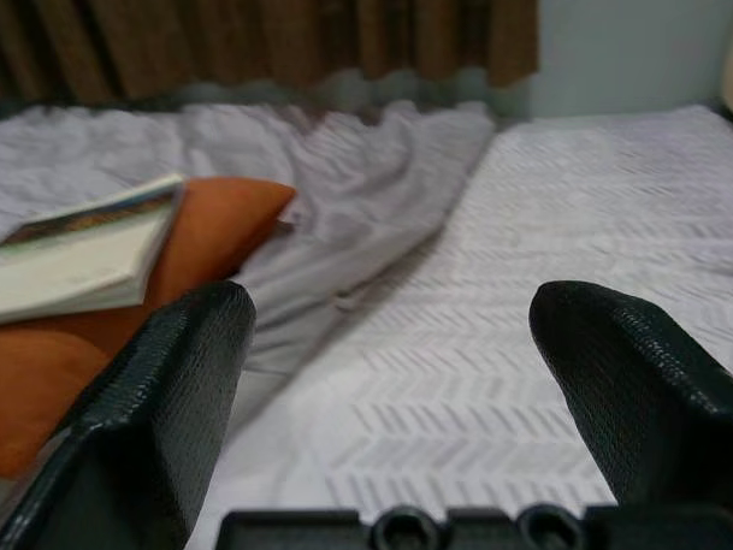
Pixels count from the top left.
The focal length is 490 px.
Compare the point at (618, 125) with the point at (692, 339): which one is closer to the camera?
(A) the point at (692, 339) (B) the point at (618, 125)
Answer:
A
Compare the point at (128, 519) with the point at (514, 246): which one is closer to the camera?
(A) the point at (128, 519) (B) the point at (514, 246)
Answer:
A
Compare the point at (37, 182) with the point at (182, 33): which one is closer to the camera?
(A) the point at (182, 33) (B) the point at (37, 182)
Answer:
B
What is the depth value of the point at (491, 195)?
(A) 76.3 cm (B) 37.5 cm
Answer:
A
